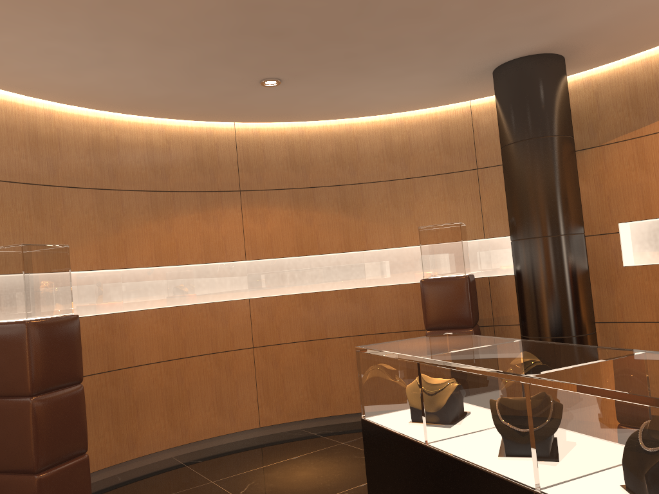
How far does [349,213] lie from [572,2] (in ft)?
10.2

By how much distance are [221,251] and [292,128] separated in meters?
1.57

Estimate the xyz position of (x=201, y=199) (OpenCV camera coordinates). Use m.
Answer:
(-1.32, -0.49, 5.88)

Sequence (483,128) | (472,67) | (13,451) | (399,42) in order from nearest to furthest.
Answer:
(13,451) < (399,42) < (472,67) < (483,128)

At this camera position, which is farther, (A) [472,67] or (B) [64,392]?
(A) [472,67]

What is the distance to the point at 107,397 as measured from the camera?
511 cm

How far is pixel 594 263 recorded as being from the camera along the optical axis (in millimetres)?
5449

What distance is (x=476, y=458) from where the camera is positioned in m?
2.13

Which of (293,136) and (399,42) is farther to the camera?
(293,136)

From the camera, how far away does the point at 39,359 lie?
370cm

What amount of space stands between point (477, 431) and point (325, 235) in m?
4.28

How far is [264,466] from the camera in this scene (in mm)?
4996

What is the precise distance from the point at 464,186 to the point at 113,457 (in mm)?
4332

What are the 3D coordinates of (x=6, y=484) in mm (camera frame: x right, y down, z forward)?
(-2084, 1529, 3679)

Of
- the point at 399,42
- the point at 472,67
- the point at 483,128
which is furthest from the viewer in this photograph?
the point at 483,128

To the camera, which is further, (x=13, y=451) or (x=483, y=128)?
(x=483, y=128)

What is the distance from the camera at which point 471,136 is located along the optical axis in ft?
20.0

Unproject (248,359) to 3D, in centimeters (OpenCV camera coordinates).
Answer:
(-84, 117, 596)

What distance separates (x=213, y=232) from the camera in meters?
5.92

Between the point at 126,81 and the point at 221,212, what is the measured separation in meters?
1.77

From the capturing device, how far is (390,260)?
20.6 ft

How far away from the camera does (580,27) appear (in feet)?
14.2

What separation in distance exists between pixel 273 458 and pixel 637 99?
4.62 m
